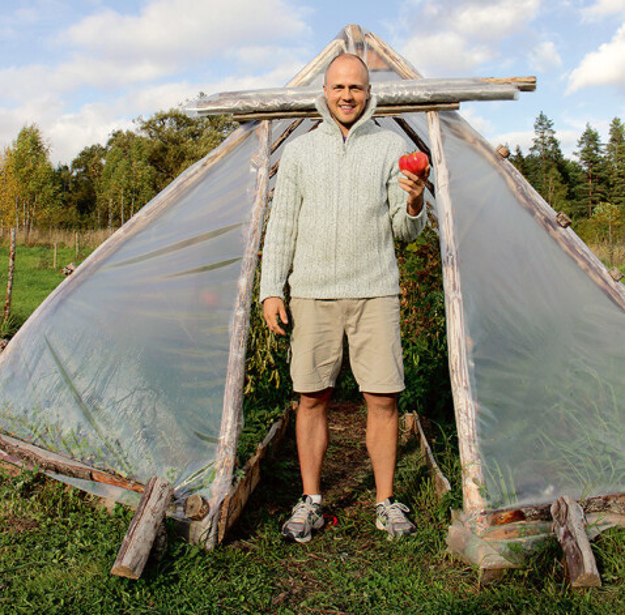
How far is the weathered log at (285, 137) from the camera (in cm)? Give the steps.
Endpoints: (302, 118), (270, 153)
True size ≈ 35.1 cm
Apparent size = sqrt((302 - 270)^2 + (153 - 118)^2) = 47 px
Focal length ≈ 650 px
Distance from the camera = focal length * true size / apparent size = 650 * 35.1 / 47 = 485.4 cm
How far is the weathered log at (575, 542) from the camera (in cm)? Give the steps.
Endpoints: (562, 497), (585, 587)
True size ≈ 39.2 cm
Apparent size = sqrt((585 - 562)^2 + (587 - 497)^2) = 93 px
Distance from the camera = focal length * true size / apparent size = 650 * 39.2 / 93 = 274.0 cm
